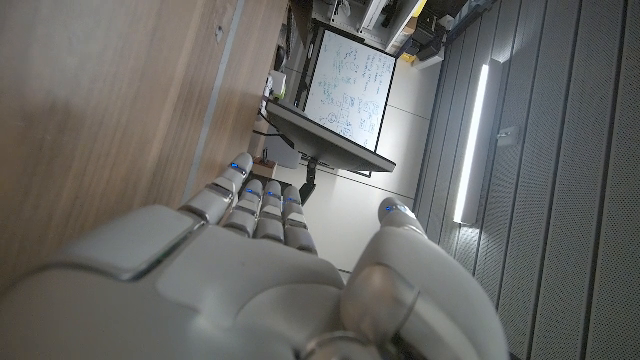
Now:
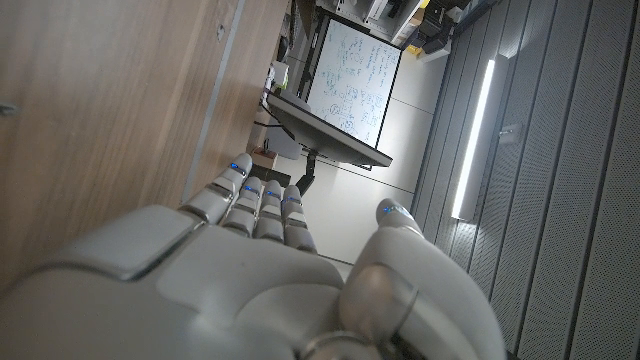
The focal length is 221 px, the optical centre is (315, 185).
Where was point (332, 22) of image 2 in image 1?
[327, 33]
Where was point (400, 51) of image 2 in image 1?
[395, 59]
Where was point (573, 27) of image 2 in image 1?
[564, 30]
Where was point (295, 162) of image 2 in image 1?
[294, 171]
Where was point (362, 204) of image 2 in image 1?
[362, 211]
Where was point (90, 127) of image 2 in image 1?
[70, 129]
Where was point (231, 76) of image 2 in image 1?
[230, 81]
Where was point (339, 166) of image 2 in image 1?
[338, 174]
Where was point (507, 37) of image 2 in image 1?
[499, 42]
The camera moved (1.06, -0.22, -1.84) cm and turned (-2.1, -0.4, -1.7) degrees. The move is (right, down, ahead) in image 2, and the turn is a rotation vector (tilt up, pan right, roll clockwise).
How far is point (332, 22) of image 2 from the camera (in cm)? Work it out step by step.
In image 1: (327, 33)
Lens distortion: small, but non-square pixels can throw off triangulation
Estimated depth ≈ 205.3 cm
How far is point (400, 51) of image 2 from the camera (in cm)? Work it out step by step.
In image 1: (395, 59)
Lens distortion: small, but non-square pixels can throw off triangulation
Estimated depth ≈ 211.6 cm
